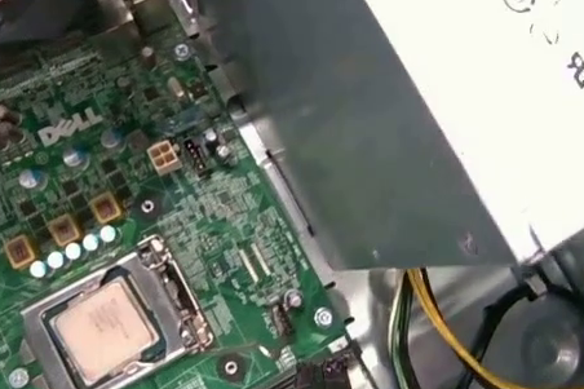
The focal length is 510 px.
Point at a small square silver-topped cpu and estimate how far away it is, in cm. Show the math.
Pixel: (105, 332)
Endpoints: (67, 353), (141, 308)
Size in pixels = √((141 − 67)² + (353 − 308)²) = 87 px
Actual size ≈ 3.3 cm
Depth = focal length × actual size / size in pixels = 510 × 3.3 / 87 = 19.3 cm
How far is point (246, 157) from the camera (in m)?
0.226
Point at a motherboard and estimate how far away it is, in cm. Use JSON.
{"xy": [102, 282], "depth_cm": 20.4}
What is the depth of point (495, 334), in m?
0.236
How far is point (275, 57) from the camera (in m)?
0.155
